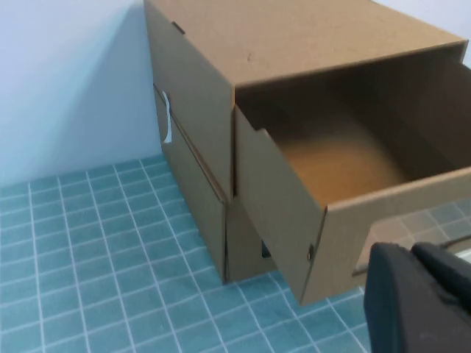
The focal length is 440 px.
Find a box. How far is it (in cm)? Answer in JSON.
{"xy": [231, 238], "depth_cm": 52.5}
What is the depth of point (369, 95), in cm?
60.2
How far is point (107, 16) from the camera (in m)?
0.643
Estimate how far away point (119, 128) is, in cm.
76.1
